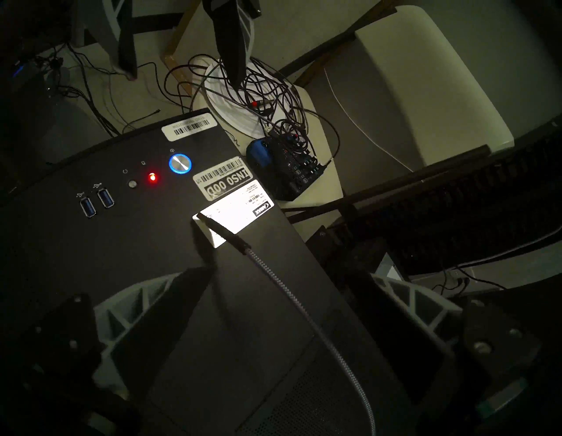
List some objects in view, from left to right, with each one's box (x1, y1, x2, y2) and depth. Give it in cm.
- black cable bundle: [164, 54, 340, 164]; 56.7 cm
- white round plate: [205, 60, 290, 139]; 49.7 cm
- white chair: [356, 6, 514, 165]; 42.3 cm

